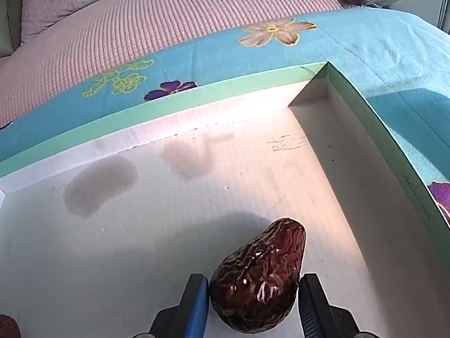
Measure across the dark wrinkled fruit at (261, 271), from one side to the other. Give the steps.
Real size ≈ 3.1 cm
Edges: (243, 247), (289, 310)
Size in pixels = √((289 − 243)² + (310 − 247)²) = 78 px
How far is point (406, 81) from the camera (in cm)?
21.9
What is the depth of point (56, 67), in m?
0.358
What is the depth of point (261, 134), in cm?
20.4
